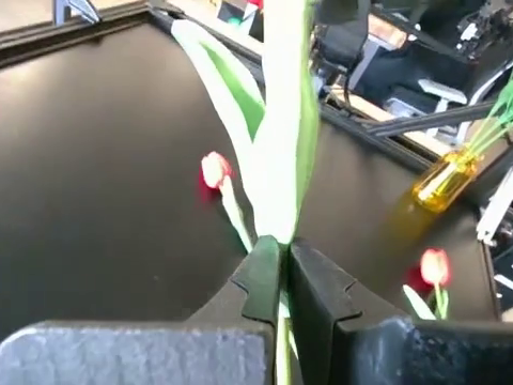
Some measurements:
how long is the yellow vase at 450,174 actually, not in the image
Measure in inches. Roughly is fine. Number only.

4

Quick one: the yellow vase at 450,174 or the blossom at 434,260, which is farther out from the camera?

yellow vase

Give your best guess for how wide the yellow vase at 450,174 is. Measure in inches. Roughly is fine. Number only.

2

narrower than 3 inches, the blossom at 434,260? True or false?

true

